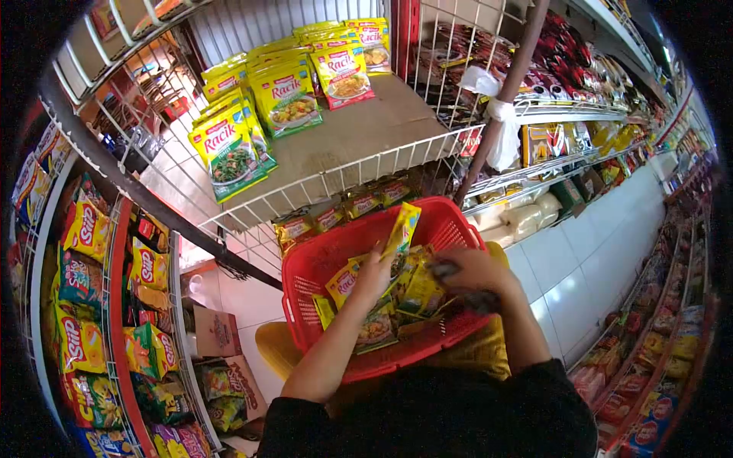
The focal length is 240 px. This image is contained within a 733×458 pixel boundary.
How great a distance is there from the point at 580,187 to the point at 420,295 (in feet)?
3.52

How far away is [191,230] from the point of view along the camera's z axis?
25.8 centimetres

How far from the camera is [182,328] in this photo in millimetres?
615

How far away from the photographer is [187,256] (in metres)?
1.25

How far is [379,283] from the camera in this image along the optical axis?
364mm

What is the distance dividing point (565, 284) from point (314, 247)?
52.47 inches

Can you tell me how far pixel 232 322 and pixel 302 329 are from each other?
2.649ft

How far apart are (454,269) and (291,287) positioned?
1.016 ft

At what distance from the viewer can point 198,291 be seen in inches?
37.47

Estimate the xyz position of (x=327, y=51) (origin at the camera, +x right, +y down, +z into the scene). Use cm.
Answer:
(-8.3, -38.4, 36.6)

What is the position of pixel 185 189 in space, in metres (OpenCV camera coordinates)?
(-1.567, -0.410, 1.540)

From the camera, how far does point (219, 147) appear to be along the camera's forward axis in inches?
11.89

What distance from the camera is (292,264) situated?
458 mm

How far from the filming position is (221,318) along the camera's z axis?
89.5 centimetres

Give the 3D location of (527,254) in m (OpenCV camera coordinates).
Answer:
(0.845, 0.092, 1.035)

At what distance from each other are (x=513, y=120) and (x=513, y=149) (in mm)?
54

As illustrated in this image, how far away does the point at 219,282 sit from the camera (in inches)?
44.30
